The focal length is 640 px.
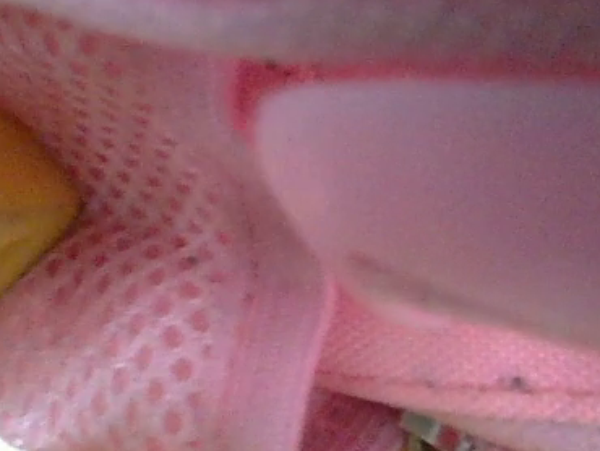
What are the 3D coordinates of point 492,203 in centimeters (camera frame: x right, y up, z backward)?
(1.4, 0.2, -4.7)

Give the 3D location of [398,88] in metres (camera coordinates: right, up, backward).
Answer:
(0.007, 0.010, -0.046)

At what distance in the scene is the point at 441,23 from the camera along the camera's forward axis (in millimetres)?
43

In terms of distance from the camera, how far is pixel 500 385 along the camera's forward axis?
0.059 meters

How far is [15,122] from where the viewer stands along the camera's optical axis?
0.061 m

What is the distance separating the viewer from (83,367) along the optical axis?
0.191ft

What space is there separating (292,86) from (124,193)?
2.1cm

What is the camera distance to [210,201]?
0.057 m

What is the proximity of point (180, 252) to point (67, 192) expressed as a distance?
0.013 metres

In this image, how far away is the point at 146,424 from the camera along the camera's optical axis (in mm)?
57

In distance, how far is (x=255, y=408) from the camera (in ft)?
0.181

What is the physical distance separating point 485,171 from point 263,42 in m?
0.019

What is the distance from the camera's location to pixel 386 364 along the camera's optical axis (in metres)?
0.060

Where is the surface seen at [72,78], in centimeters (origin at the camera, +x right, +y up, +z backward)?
(-2.0, 1.3, -5.5)

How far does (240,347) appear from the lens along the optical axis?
0.184 ft

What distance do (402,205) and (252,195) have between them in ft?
0.044

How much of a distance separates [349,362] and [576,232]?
0.079 feet
